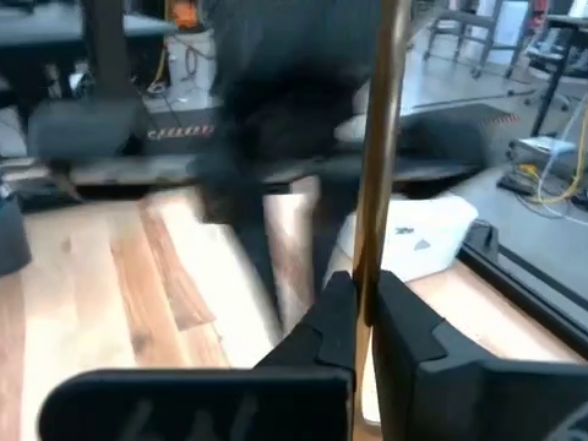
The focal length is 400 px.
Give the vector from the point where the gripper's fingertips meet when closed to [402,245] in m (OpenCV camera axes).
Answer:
(0.103, 0.009, 0.324)

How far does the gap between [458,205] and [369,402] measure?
0.260 m

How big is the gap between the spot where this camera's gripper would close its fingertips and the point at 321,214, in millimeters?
58

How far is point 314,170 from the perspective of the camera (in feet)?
0.527

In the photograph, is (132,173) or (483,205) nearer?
(132,173)

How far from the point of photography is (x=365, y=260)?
0.099 metres

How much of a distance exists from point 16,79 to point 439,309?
984 millimetres

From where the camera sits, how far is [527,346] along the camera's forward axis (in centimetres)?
40.0

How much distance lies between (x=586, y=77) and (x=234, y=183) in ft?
11.825

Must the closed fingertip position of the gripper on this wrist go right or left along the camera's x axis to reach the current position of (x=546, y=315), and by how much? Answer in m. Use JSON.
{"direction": "right", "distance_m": 0.263}

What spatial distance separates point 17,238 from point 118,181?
1.274ft

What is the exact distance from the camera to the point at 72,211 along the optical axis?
58.0 centimetres

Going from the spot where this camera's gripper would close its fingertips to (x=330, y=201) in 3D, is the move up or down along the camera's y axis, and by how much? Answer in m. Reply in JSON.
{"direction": "up", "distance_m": 0.027}

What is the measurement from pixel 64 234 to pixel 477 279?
0.536 m

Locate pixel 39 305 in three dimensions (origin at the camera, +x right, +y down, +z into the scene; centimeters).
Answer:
(-26.4, 8.9, 42.7)

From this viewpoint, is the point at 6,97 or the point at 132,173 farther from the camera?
the point at 6,97

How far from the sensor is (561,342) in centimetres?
40.6

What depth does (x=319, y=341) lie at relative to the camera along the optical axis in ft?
0.221

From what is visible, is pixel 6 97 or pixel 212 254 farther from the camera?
pixel 6 97

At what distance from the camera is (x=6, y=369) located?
14.22 inches

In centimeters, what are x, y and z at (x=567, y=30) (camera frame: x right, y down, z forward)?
(188.4, -131.3, 260.9)

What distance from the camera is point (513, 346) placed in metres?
0.400

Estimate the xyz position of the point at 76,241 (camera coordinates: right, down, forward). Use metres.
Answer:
(-0.276, 0.027, 0.520)

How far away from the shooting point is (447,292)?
0.467 m

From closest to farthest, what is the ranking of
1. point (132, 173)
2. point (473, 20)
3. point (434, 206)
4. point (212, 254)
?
point (132, 173)
point (434, 206)
point (212, 254)
point (473, 20)

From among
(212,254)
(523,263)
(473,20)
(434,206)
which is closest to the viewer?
(434,206)

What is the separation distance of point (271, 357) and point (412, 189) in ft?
0.421
